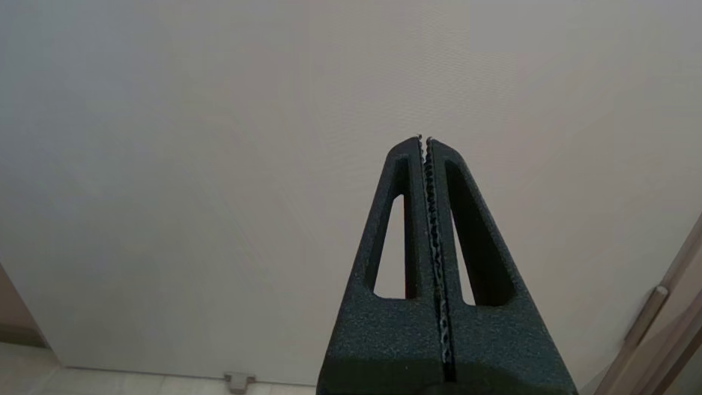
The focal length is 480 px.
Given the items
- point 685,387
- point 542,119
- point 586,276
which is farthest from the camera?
point 685,387

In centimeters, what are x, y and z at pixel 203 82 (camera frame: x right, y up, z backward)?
(-15.2, 11.9, -50.2)

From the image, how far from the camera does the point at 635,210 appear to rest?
0.538m

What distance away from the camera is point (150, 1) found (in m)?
0.456

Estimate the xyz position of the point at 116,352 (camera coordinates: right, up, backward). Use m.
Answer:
(-0.407, -0.269, -0.865)

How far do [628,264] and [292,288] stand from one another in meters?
0.445

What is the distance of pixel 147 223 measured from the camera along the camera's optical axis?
642mm

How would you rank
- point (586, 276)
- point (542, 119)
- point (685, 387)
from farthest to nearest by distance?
point (685, 387) > point (586, 276) > point (542, 119)

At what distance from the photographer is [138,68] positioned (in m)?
0.501

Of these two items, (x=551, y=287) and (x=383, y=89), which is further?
(x=551, y=287)

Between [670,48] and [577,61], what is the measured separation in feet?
0.269

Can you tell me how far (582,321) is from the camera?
2.200ft

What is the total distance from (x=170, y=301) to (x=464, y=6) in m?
0.589

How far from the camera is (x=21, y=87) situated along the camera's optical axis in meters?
0.533

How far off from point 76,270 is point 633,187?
2.479ft

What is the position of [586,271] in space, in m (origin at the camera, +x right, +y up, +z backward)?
(0.304, -0.096, -0.608)

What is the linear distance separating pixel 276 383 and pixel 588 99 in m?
0.686

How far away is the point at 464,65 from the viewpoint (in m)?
0.455

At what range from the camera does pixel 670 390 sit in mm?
794

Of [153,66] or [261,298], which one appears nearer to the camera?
[153,66]

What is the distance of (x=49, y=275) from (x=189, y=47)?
1.550 ft

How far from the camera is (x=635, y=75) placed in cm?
43.9

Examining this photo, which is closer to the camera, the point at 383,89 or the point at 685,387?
the point at 383,89
